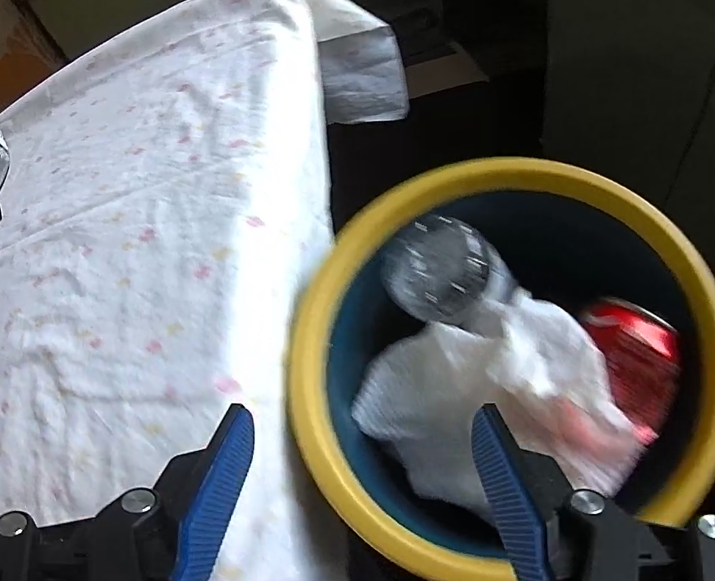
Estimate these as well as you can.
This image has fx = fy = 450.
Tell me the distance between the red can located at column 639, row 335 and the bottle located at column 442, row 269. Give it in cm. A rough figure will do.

~11 centimeters.

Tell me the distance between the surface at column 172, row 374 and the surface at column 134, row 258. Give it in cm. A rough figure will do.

~8 centimeters.

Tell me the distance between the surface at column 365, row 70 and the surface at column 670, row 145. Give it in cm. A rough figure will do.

~44 centimeters.

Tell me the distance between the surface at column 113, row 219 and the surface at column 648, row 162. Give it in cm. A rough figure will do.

~70 centimeters.

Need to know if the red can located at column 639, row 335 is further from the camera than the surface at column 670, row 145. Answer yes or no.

No.

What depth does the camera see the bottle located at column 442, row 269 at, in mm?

~245 millimeters.

